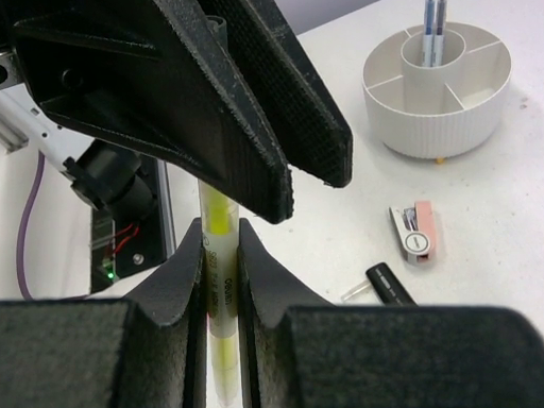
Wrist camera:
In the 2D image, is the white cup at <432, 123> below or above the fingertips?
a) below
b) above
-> b)
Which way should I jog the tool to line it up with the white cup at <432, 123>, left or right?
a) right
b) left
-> a)
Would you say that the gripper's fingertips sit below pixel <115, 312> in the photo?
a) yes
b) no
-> b)
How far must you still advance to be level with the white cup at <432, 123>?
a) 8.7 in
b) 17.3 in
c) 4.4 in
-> a)
